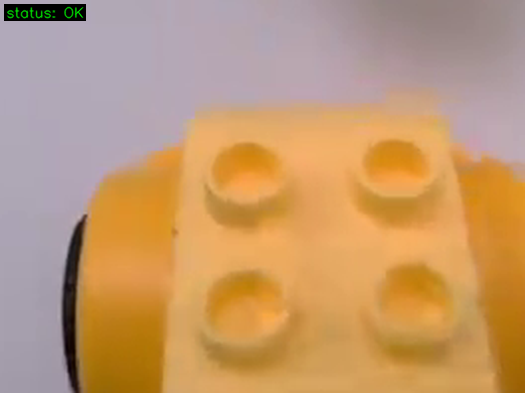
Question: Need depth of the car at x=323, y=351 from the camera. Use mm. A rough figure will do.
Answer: The car at x=323, y=351 sits 74 mm from the camera.

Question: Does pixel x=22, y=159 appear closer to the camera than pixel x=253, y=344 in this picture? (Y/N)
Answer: N.

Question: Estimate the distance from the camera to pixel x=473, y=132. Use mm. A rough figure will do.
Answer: The scene depth at pixel x=473, y=132 is 143 mm.

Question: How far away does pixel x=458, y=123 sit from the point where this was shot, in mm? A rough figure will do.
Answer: The photo places pixel x=458, y=123 at a depth of 144 mm.

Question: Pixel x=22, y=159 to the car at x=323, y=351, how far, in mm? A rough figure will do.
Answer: The vector from pixel x=22, y=159 to the car at x=323, y=351 has a length of 87 mm.

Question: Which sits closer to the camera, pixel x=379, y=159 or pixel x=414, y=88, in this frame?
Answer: Measured from the camera, the closer of pixel x=379, y=159 and pixel x=414, y=88 is pixel x=379, y=159.

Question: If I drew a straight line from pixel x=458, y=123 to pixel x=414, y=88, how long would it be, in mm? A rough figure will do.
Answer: As the crow flies, pixel x=458, y=123 to pixel x=414, y=88 is 12 mm.

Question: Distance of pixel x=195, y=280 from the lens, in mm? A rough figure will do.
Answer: Pixel x=195, y=280 sits 80 mm from the camera.

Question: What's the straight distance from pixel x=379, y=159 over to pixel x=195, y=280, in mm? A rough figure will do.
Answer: distance from pixel x=379, y=159 to pixel x=195, y=280 is roughly 25 mm

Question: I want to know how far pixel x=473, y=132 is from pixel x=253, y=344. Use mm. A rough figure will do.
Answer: The direct distance between pixel x=473, y=132 and pixel x=253, y=344 works out to 85 mm.

